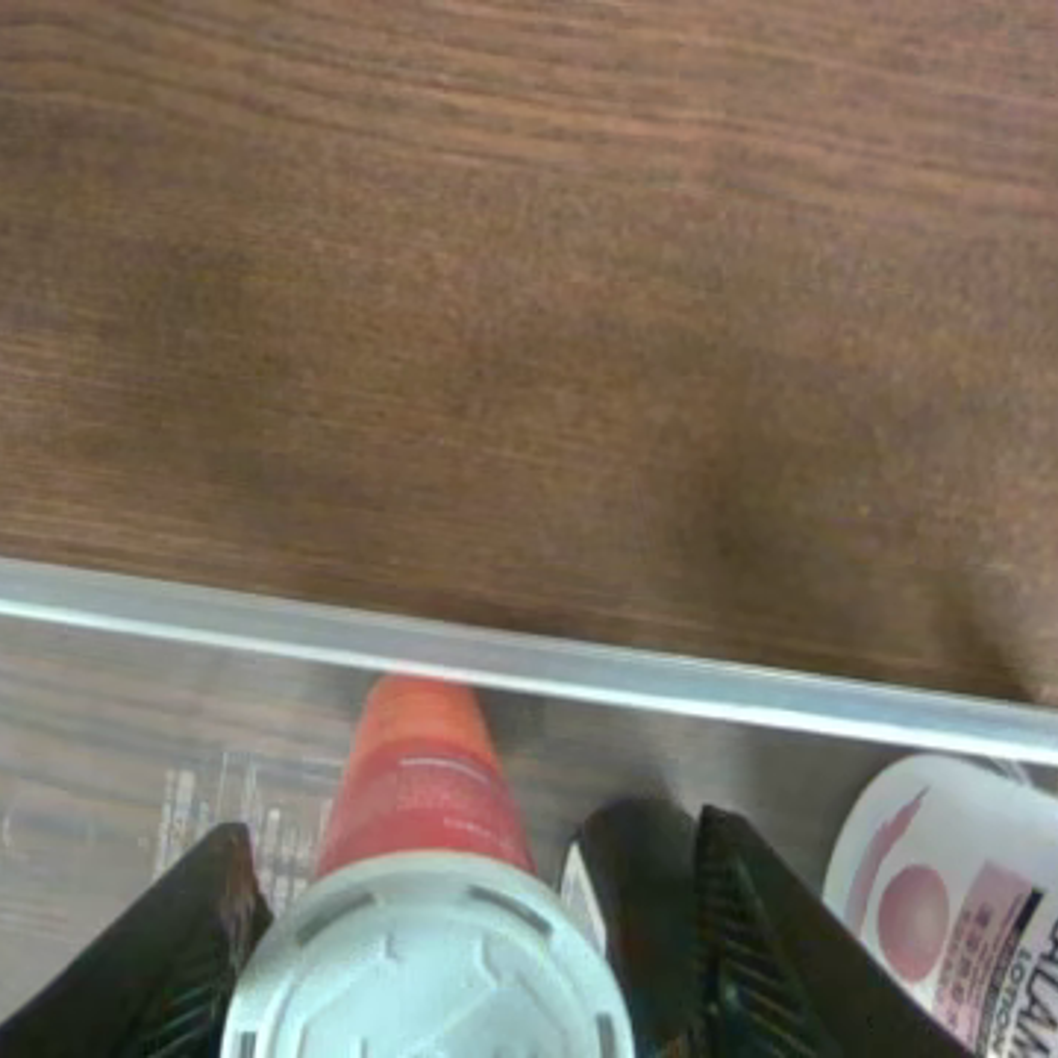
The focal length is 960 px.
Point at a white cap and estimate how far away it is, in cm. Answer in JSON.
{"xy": [427, 959], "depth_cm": 7.2}
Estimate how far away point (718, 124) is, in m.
0.220
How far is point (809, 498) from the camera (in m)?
0.221
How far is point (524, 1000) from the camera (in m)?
0.071
